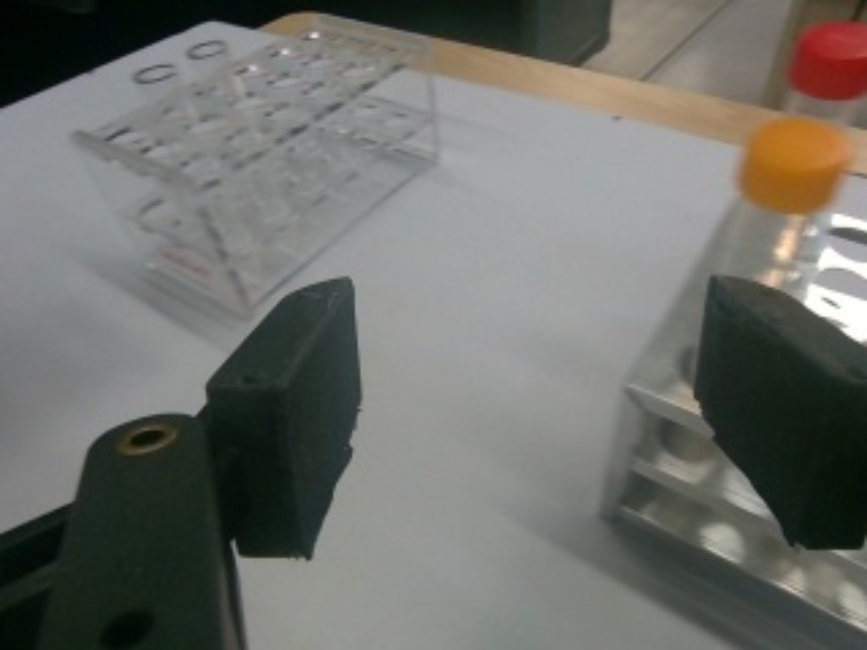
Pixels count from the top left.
> What's the camera's distance to the orange cap at (797, 158)?
11.9 centimeters
> To grasp the orange cap at (797, 158), what opening width is needed?
1.9 centimeters
